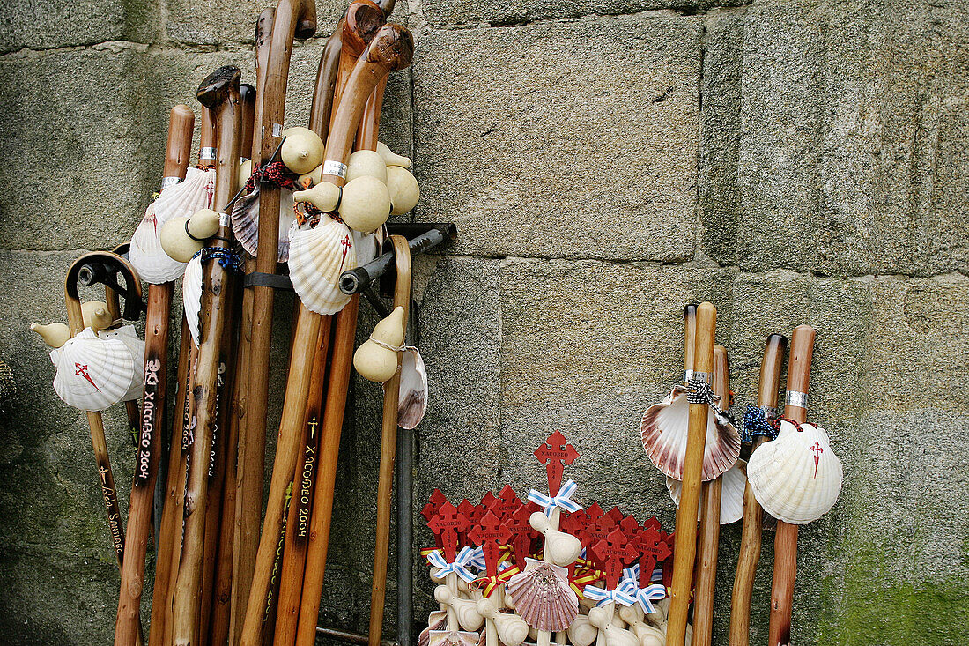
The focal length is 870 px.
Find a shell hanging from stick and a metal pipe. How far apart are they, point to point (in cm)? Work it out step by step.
Shell hanging from stick: pixel (162, 214), depth ~ 107.1 cm
Metal pipe: pixel (387, 259), depth ~ 98.2 cm
Gap in the image plane ~ 29.4 cm
Depth gap = 107.1 - 98.2 = 8.9 cm
Distance = sqrt(gap in the image plane**2 + depth gap**2) = sqrt(29.4**2 + 8.9**2) = 30.7 cm
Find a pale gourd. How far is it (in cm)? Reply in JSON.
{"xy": [377, 352], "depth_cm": 94.1}
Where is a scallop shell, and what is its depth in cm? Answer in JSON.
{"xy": [795, 474], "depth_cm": 89.7}
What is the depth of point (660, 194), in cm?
105.9
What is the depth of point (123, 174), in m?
1.224
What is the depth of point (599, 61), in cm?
107.2
